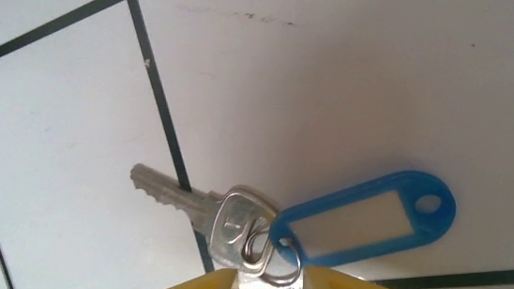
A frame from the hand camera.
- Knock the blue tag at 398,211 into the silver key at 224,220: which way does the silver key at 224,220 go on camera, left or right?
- left
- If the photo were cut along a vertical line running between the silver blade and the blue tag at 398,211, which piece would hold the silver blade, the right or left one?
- left
